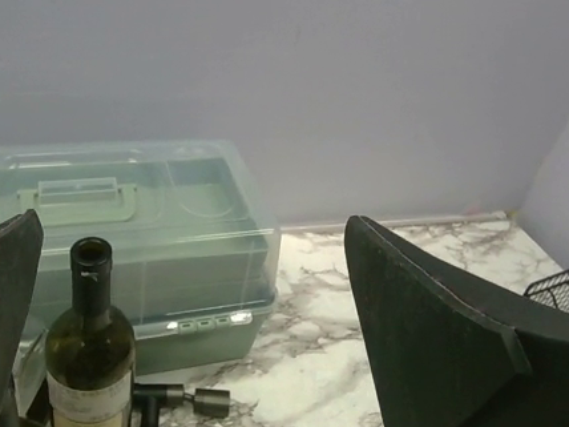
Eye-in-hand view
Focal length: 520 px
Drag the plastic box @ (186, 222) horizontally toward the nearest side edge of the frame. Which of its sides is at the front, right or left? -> Left.
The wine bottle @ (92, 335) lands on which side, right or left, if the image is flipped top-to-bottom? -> Left.
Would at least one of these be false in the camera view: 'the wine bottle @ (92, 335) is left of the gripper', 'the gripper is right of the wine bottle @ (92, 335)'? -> No.
